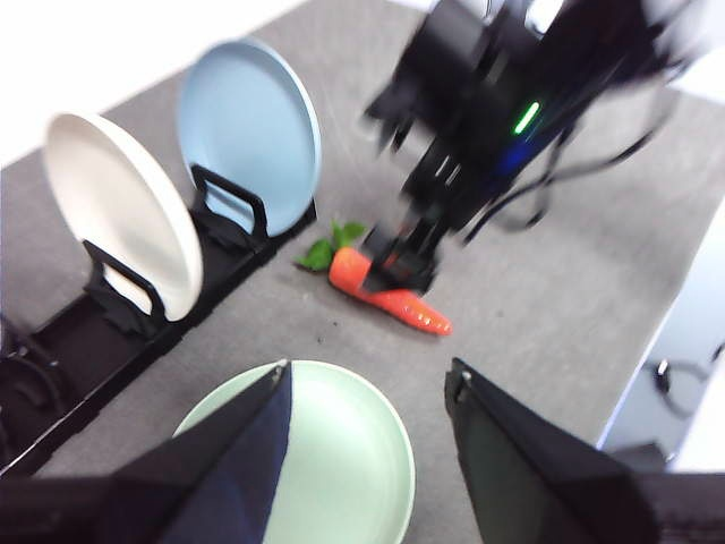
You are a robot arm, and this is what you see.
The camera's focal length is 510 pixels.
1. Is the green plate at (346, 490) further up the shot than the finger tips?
no
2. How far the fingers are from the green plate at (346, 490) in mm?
317mm
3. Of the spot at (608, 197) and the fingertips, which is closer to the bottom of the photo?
the fingertips
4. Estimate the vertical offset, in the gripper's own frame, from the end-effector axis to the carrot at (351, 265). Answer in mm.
down: 104mm
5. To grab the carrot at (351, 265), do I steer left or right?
left
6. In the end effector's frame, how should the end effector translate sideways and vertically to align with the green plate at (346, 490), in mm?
left: 20mm / down: 236mm
